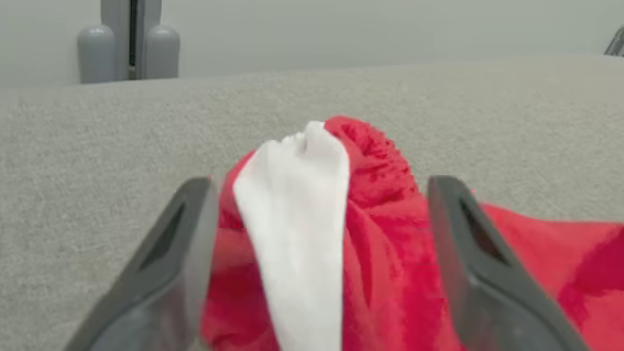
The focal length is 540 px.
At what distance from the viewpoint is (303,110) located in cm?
32.0

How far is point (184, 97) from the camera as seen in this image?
1.025 feet

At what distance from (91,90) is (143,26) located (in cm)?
34.8

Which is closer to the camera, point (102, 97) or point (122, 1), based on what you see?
point (102, 97)

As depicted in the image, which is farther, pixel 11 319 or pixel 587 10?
pixel 587 10

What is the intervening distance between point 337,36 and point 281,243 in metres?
0.665

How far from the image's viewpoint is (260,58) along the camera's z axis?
725 mm

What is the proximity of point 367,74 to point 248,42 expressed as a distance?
0.355 meters

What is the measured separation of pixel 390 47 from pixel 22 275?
0.700 m

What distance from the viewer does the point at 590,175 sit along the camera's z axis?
1.060ft

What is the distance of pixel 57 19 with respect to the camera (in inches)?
22.43

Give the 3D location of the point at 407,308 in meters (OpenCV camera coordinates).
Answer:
(0.023, 0.032, 0.134)

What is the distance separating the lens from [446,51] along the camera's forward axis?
880 mm

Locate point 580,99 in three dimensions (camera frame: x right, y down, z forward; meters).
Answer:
(0.210, -0.059, 0.416)

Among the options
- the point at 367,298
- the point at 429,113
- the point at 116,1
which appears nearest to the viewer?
the point at 367,298

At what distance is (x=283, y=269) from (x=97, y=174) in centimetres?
14.8

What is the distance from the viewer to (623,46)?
110.8cm

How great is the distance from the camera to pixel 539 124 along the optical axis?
0.362 meters

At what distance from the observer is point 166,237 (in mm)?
92

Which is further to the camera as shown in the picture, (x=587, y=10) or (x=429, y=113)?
(x=587, y=10)

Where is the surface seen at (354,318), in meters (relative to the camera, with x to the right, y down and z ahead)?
(0.009, 0.030, 0.121)

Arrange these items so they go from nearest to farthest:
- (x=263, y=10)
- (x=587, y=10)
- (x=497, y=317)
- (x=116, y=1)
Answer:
(x=497, y=317) < (x=116, y=1) < (x=263, y=10) < (x=587, y=10)
